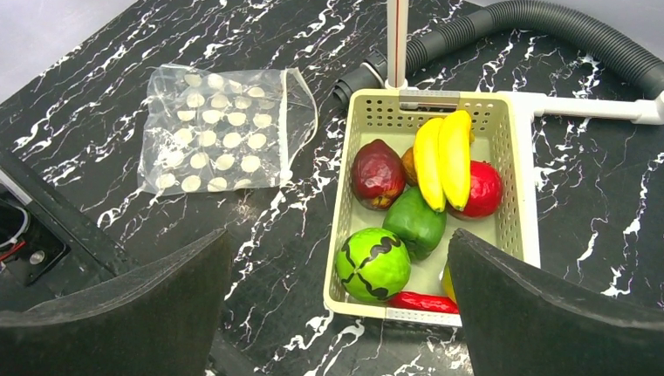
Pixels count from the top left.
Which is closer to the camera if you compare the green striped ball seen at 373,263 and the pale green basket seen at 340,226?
That's the green striped ball.

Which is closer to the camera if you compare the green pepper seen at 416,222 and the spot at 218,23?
That's the green pepper seen at 416,222.

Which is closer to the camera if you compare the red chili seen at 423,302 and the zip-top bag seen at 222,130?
That's the red chili.

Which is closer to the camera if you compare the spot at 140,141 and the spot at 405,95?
That's the spot at 405,95.

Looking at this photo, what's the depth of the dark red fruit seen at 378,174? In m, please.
About 0.46 m.

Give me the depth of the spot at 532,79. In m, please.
It's 0.60 m away.

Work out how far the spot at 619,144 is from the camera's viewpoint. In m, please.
Maybe 0.52 m.

